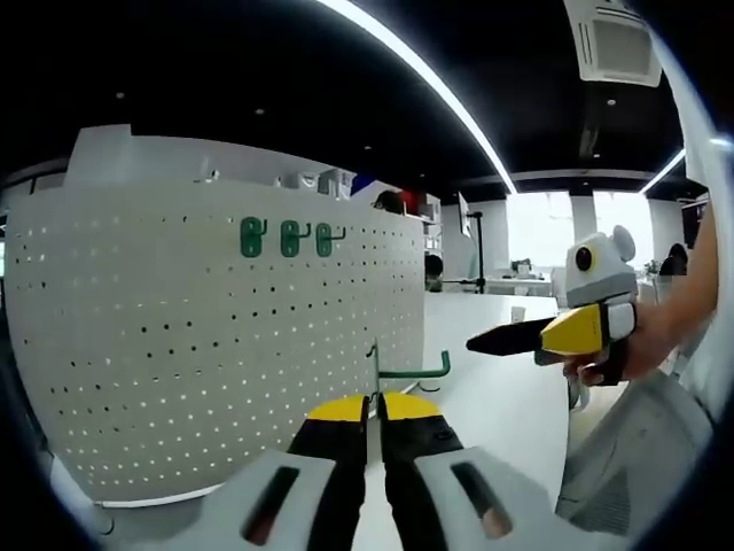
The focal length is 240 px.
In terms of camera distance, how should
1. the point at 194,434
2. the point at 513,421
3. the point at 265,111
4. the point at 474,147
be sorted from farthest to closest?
the point at 474,147 > the point at 265,111 > the point at 513,421 > the point at 194,434

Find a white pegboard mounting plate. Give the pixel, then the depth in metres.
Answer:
(172,343), 0.174 metres

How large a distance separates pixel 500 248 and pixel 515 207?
3.662ft

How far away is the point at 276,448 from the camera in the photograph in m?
0.258

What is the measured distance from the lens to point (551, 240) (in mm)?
4423

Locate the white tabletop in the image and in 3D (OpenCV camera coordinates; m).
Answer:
[505, 402], at (0.278, 0.250, 0.398)

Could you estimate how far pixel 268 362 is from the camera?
25.9 cm

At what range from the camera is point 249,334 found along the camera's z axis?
0.793ft

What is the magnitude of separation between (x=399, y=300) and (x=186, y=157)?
2806 mm

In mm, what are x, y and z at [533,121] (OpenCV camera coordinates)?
(2364, -2303, 2333)

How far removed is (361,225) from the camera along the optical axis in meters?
0.370

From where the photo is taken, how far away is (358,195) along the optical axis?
3.941 m

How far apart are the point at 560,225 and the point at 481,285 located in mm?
4242

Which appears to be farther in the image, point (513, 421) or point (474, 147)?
point (474, 147)

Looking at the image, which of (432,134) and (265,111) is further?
(432,134)

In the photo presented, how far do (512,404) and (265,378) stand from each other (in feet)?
1.486

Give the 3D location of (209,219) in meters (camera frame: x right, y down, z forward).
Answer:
(-0.163, -0.061, 0.201)

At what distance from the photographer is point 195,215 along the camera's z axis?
0.189 metres

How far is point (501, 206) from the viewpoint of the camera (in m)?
5.045

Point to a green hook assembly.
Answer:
(415,371)
